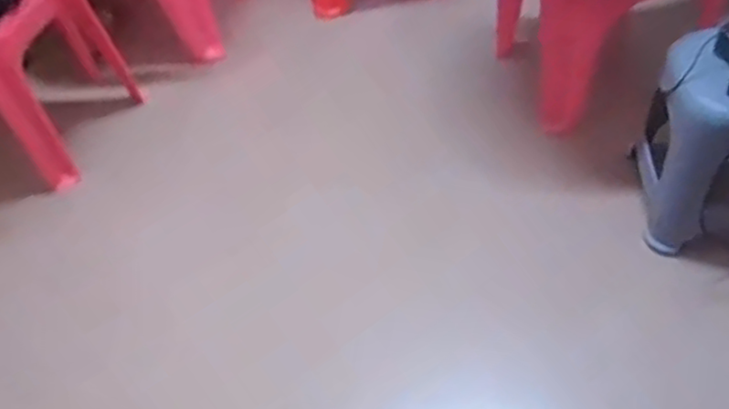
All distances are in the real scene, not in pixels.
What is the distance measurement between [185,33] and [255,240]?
23.22 inches

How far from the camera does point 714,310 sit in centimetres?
124.8

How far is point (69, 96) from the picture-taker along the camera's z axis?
5.724 ft

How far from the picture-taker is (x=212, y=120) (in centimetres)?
172.7

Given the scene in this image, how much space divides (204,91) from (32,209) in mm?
476

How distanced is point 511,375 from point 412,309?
0.859ft

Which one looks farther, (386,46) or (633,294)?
(386,46)

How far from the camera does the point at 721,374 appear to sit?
124.2cm

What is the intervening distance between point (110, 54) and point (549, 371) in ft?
3.94

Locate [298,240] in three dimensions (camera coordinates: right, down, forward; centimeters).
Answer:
(-13.7, 8.1, 150.3)

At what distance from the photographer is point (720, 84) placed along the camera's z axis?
1.02 m

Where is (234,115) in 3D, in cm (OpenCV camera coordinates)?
(-30.9, -21.5, 174.4)

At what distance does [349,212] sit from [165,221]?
0.42m

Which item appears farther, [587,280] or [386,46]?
[386,46]

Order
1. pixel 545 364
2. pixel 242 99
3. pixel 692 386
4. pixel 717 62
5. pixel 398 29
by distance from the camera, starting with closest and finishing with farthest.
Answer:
pixel 717 62 < pixel 692 386 < pixel 545 364 < pixel 242 99 < pixel 398 29

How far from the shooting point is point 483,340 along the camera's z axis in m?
1.44

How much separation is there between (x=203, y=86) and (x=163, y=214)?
38.2cm

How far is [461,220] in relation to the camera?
4.729 feet

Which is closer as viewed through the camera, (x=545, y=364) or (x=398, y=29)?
(x=545, y=364)

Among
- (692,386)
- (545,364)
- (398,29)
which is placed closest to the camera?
(692,386)

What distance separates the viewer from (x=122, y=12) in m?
2.06

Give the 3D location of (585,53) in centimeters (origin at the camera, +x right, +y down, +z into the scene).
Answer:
(44.6, -30.4, 132.4)

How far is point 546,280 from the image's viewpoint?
139.1 centimetres
